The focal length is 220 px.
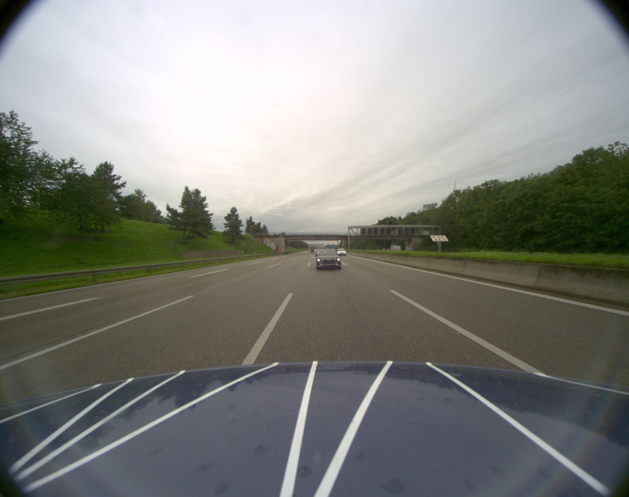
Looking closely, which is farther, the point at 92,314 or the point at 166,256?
the point at 166,256

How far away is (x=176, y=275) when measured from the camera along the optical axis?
1632 cm

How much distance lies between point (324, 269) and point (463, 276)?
9143 mm

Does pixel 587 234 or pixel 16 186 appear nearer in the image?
pixel 16 186

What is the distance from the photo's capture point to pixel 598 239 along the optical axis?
28890 mm

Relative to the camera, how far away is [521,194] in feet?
128

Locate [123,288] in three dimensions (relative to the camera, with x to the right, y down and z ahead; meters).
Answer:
(-9.51, 1.87, 10.95)

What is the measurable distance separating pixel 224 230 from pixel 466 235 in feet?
213

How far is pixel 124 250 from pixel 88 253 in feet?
15.0

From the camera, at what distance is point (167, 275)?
1667cm

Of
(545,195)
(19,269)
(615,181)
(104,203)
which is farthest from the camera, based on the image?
(545,195)

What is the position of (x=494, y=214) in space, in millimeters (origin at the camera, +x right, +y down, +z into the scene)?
(36409, -7402, 44971)

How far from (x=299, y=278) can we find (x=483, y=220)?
173 ft

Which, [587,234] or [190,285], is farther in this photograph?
[587,234]

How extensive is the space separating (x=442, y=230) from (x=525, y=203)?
24078 millimetres

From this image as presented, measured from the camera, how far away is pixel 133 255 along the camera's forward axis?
2802cm

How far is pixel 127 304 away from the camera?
24.3 feet

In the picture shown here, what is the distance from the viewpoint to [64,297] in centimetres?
924

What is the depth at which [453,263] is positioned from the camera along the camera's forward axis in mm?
11454

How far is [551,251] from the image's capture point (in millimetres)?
35800

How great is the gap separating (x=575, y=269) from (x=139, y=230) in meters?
47.0

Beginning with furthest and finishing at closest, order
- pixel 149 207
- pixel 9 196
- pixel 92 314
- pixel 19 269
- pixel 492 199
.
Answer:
1. pixel 149 207
2. pixel 492 199
3. pixel 9 196
4. pixel 19 269
5. pixel 92 314

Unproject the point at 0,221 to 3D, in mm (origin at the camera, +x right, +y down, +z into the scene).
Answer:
(-29477, -2765, 20666)
